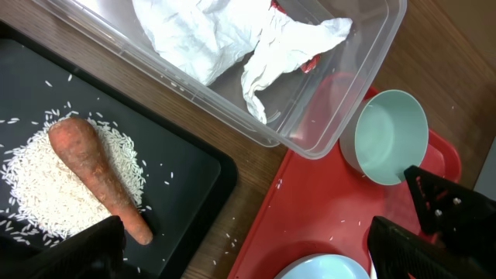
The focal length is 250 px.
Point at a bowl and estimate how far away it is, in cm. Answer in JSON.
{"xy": [384, 136], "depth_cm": 36.3}
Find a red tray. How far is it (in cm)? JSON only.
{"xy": [322, 202], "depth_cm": 34.1}
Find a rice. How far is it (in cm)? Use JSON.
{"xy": [60, 208], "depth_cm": 24.7}
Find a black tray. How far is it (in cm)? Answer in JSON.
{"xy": [187, 201], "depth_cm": 28.8}
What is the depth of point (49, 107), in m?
0.240
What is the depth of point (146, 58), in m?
0.251
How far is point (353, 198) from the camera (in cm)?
35.6
